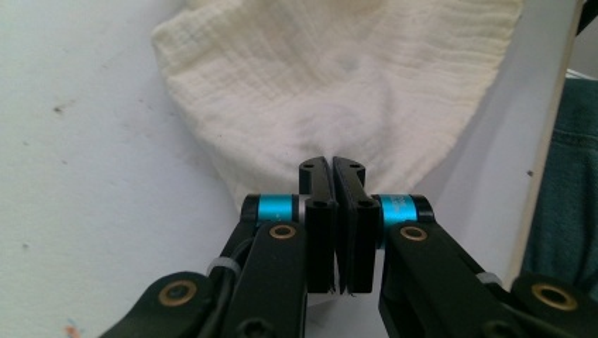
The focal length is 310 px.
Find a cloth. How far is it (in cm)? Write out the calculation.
Location: (306, 79)
Opposite edges: (178, 103), (478, 103)
Size in pixels = 478 − 178 = 300 px
Real size ≈ 17.1 cm
Distance = focal length × real size / size in pixels = 310 × 17.1 / 300 = 17.7 cm
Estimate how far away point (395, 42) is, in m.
0.203
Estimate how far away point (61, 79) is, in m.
0.206
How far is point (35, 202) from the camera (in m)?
0.160
